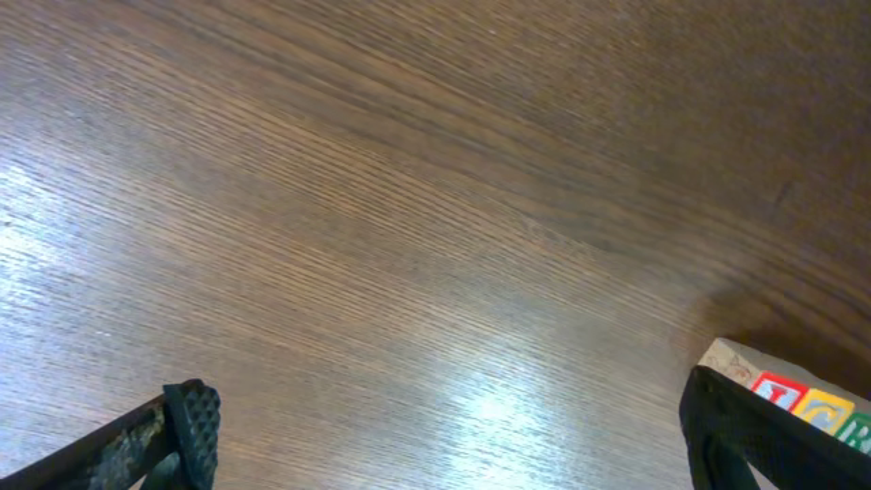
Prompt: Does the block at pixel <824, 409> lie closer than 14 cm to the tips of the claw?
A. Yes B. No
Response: B

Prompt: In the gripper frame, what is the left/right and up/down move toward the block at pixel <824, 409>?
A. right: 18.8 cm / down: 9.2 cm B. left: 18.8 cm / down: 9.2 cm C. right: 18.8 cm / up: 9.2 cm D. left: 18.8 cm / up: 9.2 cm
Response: A

